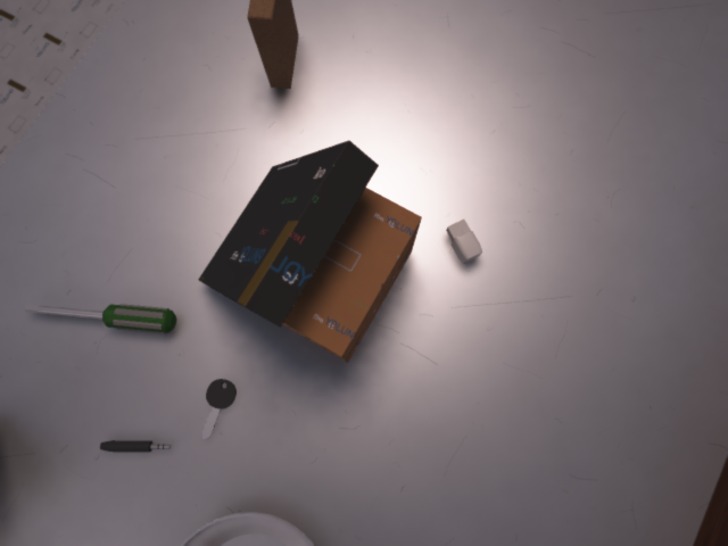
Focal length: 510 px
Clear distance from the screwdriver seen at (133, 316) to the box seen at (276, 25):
7.7 inches
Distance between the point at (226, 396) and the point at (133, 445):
2.8 inches
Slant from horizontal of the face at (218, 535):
39°
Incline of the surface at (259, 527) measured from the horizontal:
36°
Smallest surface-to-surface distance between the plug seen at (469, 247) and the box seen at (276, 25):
6.8 inches
